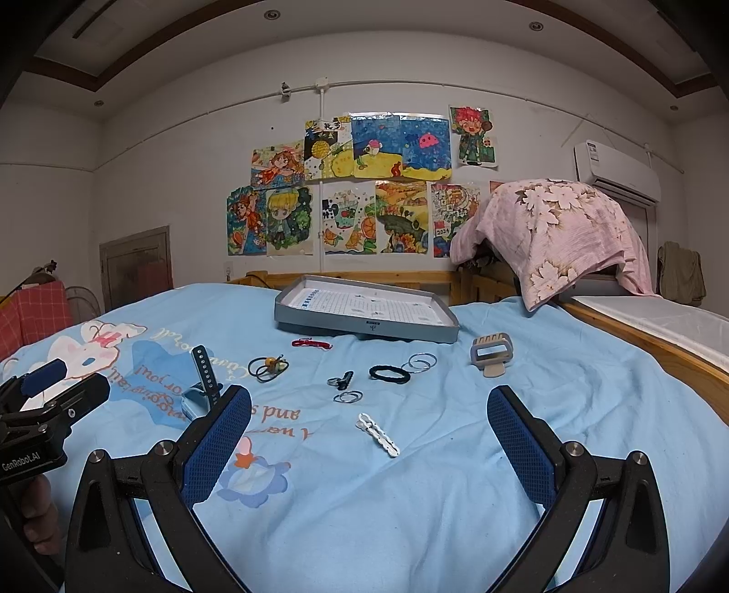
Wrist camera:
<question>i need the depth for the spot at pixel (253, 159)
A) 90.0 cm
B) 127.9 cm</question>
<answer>B</answer>
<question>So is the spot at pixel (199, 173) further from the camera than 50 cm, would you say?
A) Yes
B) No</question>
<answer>A</answer>
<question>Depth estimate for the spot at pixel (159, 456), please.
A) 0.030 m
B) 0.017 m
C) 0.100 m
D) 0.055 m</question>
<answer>D</answer>
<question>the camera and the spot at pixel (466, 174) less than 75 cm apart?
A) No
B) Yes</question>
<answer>A</answer>
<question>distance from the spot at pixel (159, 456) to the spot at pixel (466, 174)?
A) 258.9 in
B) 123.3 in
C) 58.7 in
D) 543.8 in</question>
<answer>C</answer>
